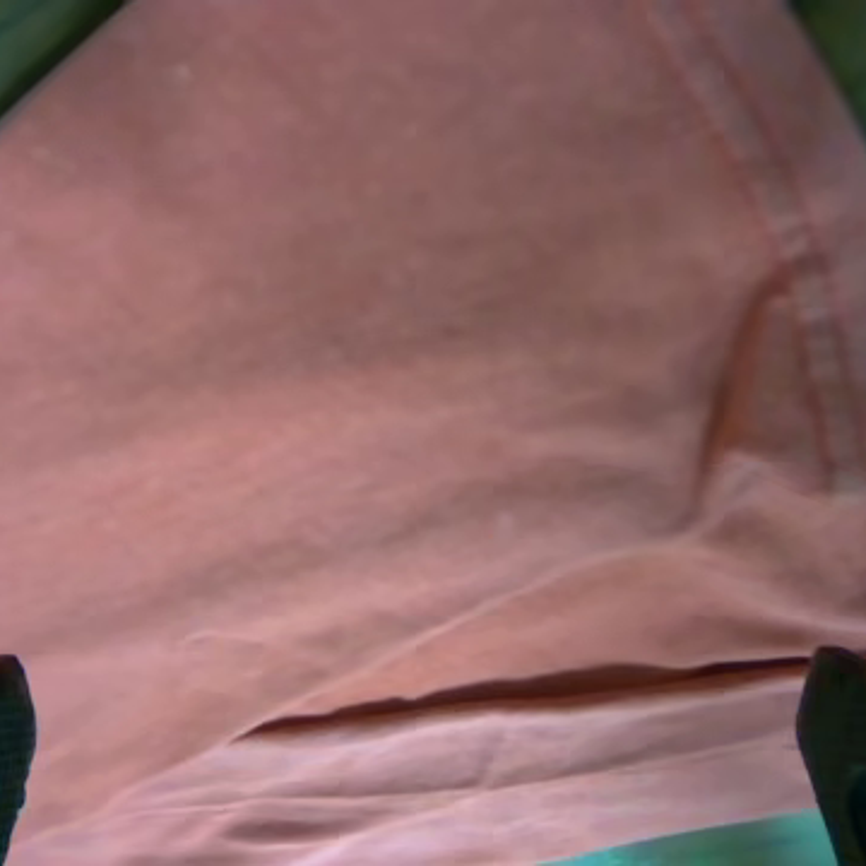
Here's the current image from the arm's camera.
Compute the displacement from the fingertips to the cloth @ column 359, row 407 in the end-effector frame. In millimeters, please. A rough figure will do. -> left: 11 mm; up: 8 mm; forward: 78 mm
